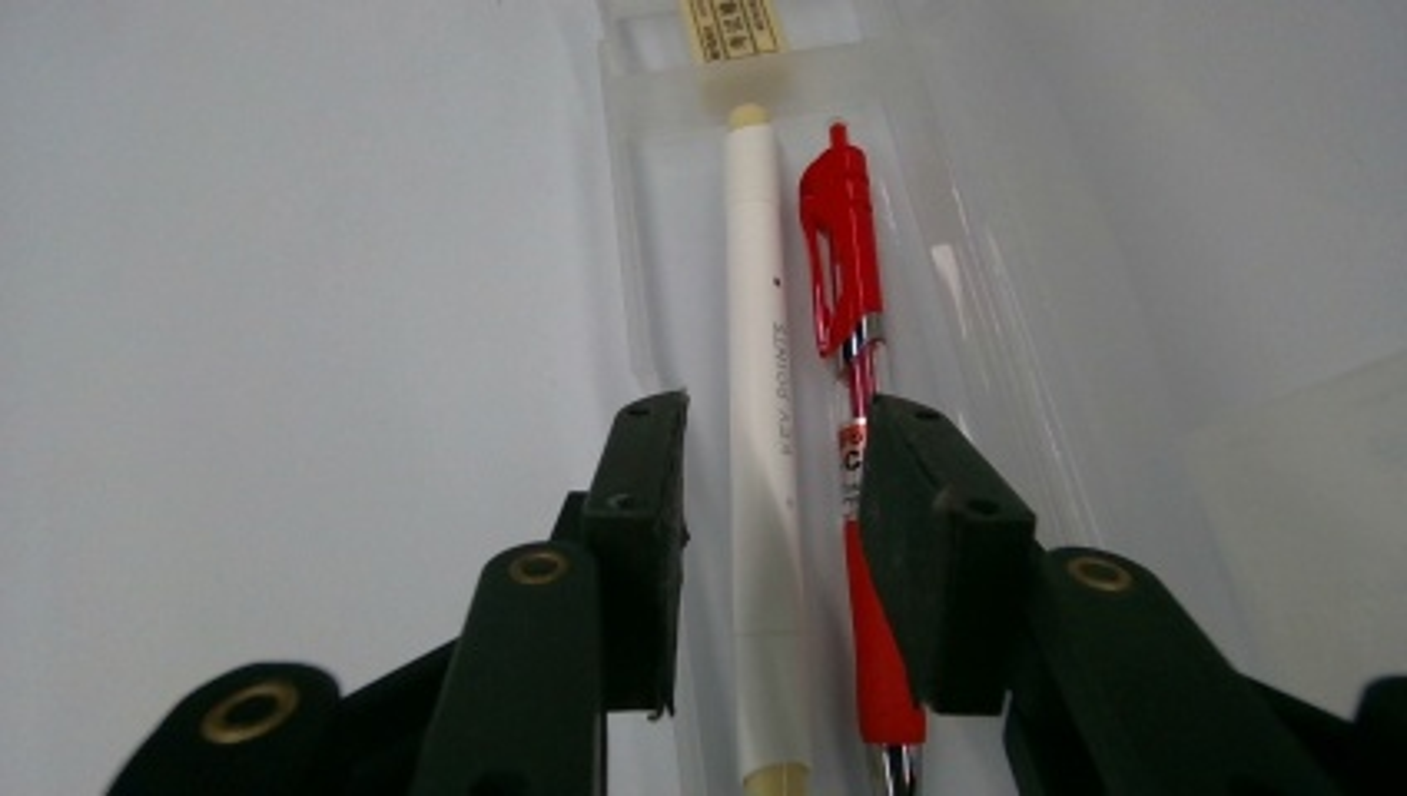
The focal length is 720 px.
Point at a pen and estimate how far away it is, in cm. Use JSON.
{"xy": [768, 655], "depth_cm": 12.6}
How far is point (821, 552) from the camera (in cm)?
14.2
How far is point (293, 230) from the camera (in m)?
0.18
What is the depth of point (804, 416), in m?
0.15
